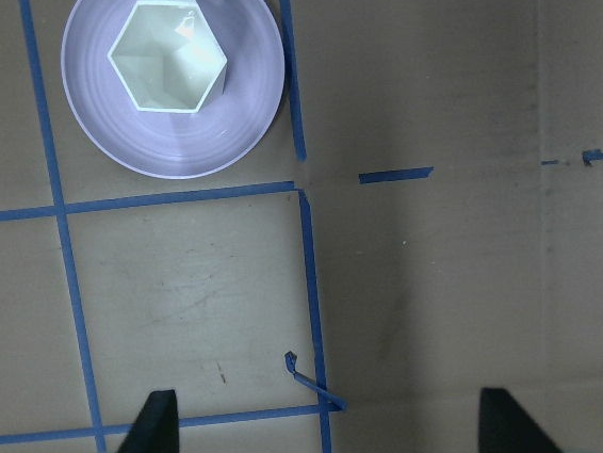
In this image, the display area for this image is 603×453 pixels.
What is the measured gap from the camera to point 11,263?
49.1 cm

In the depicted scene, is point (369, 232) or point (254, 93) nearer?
point (254, 93)

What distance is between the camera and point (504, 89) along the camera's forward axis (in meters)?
0.477

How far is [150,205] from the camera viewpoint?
486 mm

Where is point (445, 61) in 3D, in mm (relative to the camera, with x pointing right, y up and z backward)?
(138, 158, -471)

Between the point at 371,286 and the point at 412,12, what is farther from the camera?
the point at 371,286

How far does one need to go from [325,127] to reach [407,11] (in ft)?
0.433

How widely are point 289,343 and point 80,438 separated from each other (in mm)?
248

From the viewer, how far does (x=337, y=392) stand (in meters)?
0.530

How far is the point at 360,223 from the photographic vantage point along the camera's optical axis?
497mm

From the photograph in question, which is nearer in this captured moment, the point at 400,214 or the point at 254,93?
the point at 254,93

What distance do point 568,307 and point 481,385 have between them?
0.123 metres

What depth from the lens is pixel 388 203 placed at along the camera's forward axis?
0.494m

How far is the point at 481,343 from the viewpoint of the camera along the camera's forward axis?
0.525 m

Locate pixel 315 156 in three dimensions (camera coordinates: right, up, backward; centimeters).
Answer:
(1.4, 6.9, -48.2)

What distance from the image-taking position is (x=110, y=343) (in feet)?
1.675

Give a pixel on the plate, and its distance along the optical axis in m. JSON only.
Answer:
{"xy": [163, 151], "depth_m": 0.469}

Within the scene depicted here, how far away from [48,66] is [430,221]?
399 millimetres
